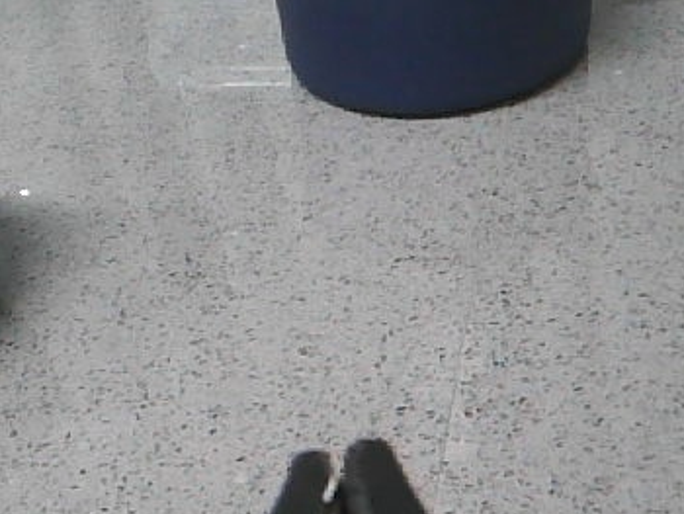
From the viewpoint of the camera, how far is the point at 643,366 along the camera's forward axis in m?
0.318

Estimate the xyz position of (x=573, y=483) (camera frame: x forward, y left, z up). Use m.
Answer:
(0.285, -0.068, -0.067)

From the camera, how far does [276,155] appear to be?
44.8 centimetres

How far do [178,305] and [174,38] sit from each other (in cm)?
24.4

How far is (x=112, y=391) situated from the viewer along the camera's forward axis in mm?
339

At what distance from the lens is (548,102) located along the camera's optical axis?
454 mm

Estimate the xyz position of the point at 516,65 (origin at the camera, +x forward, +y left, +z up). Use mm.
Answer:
(444, -80, 88)

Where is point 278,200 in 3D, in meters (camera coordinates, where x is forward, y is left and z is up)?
(0.419, 0.028, 0.025)

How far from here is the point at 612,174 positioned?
0.403 metres

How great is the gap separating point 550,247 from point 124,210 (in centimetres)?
18.7

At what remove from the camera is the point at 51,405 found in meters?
0.338

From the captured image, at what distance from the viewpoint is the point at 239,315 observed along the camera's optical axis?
0.362 m

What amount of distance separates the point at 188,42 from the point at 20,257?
0.199 metres

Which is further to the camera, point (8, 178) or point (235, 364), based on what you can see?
point (8, 178)

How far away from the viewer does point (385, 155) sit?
0.436 meters

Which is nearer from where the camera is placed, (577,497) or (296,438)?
(577,497)

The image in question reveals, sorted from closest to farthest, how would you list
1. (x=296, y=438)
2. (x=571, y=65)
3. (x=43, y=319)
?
1. (x=296, y=438)
2. (x=43, y=319)
3. (x=571, y=65)

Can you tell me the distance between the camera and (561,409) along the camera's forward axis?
0.308m

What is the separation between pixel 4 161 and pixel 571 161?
0.272m

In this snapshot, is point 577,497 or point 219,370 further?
point 219,370

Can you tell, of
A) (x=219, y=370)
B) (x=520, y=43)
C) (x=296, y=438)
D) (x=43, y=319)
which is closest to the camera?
(x=296, y=438)

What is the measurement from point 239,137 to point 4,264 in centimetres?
12.5

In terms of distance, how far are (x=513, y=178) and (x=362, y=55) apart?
92 mm
